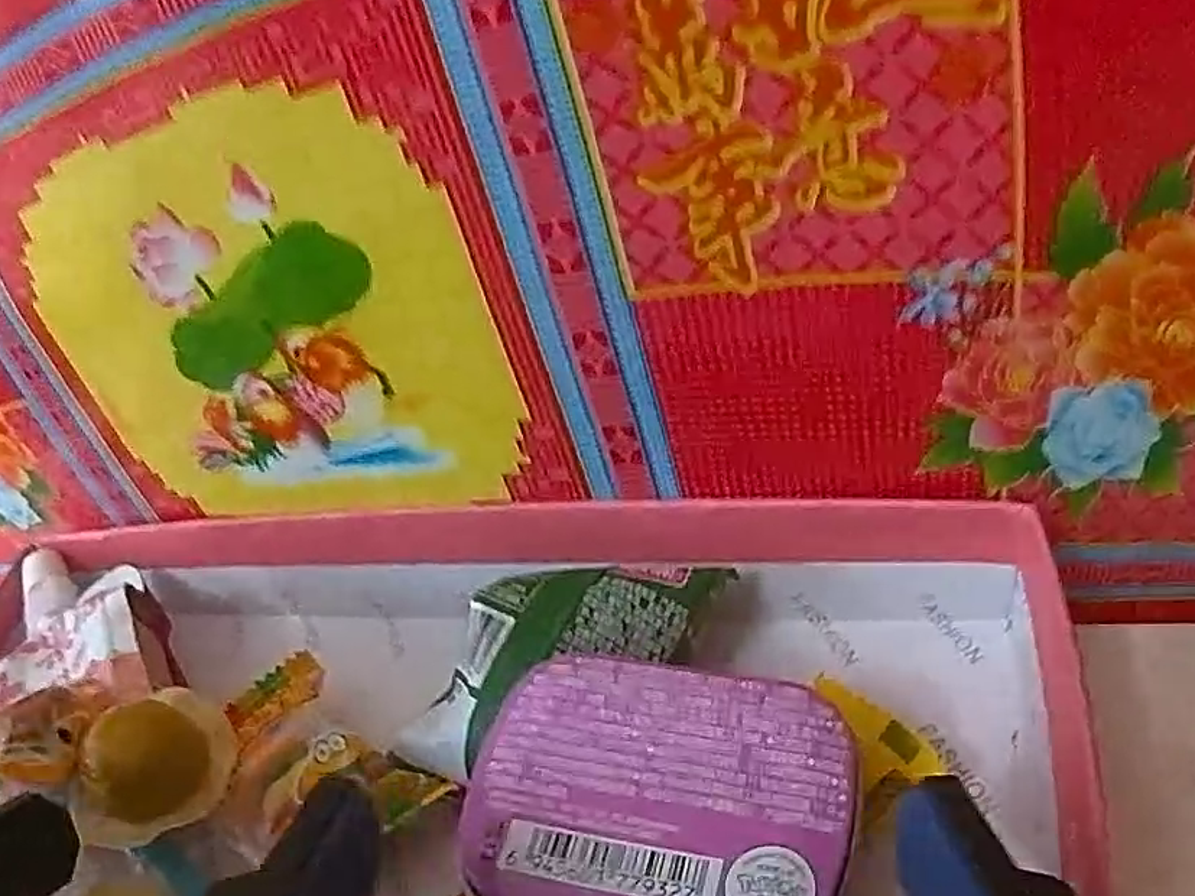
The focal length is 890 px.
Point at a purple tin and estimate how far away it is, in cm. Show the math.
Position in the image: (669, 814)
Edge pixels: (472, 774), (851, 846)
Span in the image = √((851 - 472)² + (846 - 774)²) = 386 px
Actual span ≈ 5.8 cm
Depth = focal length · actual span / span in the image = 890 · 5.8 / 386 = 13.4 cm
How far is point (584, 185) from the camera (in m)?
0.132
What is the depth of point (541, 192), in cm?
13.4
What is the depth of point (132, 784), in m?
0.153
